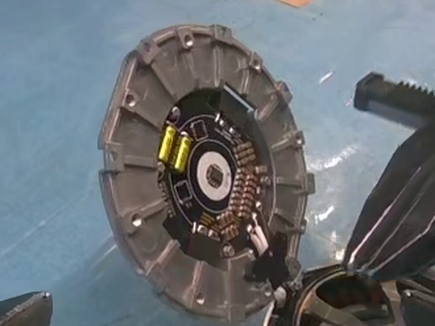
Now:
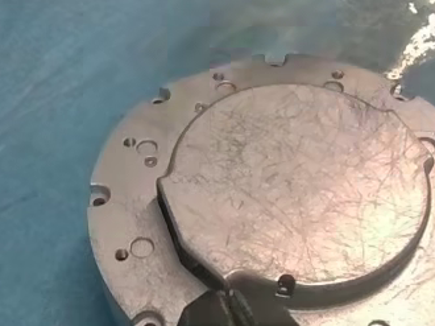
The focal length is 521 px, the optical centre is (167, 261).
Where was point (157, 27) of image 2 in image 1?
hidden
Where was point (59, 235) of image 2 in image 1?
out of view
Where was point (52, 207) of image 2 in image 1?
out of view
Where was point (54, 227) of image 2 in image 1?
out of view
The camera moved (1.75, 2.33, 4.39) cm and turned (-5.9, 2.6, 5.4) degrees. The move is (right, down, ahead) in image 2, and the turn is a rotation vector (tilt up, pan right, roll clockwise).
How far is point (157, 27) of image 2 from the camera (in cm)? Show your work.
In image 1: hidden, so can't triangulate
Estimated depth: about 21.9 cm
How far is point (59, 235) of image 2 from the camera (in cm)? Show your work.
In image 1: out of view, so can't triangulate
Estimated depth: about 15.5 cm
